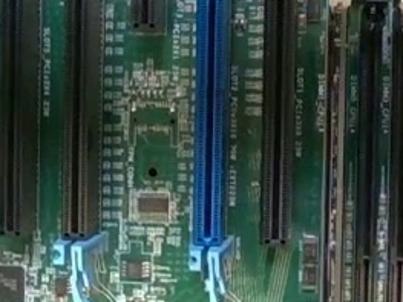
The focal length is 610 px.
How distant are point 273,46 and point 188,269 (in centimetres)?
7.6

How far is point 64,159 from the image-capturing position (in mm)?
195

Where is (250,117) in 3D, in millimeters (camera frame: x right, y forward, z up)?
(16, 191, 11)

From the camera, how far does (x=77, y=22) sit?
0.19 m

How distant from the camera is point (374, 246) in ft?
0.61

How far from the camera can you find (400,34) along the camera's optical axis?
0.18 metres

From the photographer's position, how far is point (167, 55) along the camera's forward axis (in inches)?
7.65

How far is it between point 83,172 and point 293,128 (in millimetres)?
66

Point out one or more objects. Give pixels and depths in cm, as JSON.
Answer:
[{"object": "ram", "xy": [334, 163], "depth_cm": 18.5}, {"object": "motherboard", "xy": [157, 180], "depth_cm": 19.9}]

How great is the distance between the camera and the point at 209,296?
0.20 m

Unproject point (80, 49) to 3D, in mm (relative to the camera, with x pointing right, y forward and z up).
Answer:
(-37, 192, 31)

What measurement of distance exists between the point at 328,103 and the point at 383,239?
46mm

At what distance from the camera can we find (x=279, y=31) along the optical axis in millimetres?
180

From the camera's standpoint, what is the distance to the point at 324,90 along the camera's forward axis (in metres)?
0.19

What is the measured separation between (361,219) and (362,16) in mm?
63
